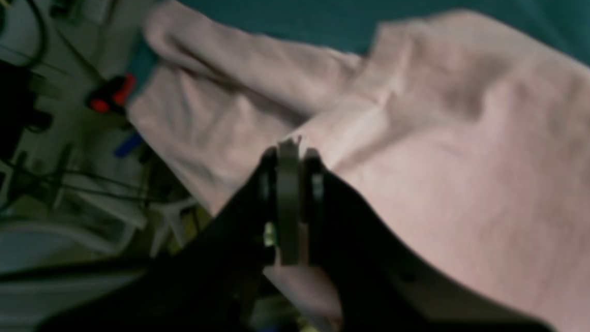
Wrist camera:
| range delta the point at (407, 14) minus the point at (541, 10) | 2.0 inches |
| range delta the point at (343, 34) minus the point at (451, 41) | 2.0 inches |
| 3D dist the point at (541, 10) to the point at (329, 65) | 5.3 inches |
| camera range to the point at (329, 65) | 9.2 inches |
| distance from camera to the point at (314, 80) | 9.4 inches |
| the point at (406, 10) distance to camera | 8.2 inches |
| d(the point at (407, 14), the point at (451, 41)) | 1.6 inches |
